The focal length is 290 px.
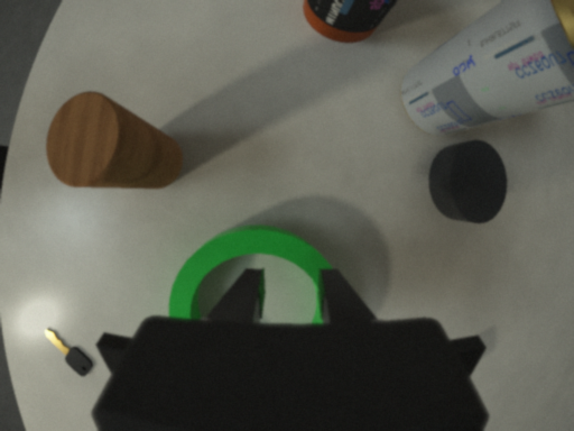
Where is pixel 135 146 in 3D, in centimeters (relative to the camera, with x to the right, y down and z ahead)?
(-5.6, -2.5, 9.5)

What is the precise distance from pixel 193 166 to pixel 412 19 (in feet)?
0.63

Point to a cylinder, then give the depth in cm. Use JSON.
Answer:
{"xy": [109, 146], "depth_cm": 8.2}

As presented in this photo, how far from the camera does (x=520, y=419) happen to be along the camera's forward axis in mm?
227

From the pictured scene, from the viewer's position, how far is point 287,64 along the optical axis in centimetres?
16.9

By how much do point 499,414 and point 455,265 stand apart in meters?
0.23

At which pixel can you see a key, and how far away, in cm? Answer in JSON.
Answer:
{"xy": [72, 355], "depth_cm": 16.5}

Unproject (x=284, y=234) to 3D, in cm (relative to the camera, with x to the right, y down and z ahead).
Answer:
(-0.1, 1.0, 15.3)

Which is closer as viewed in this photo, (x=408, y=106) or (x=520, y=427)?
(x=408, y=106)

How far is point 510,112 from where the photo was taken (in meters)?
0.10

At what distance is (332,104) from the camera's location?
17.4 cm

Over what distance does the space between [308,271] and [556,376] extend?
0.40 m

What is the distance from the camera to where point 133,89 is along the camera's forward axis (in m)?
0.16

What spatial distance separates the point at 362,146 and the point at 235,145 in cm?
7.9

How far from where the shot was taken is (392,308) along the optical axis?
7.43 inches

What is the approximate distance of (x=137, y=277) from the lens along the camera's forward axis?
17.0 cm

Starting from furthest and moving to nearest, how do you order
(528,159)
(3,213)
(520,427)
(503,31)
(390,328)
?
(520,427)
(528,159)
(3,213)
(503,31)
(390,328)

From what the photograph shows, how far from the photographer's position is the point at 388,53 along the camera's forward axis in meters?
0.17
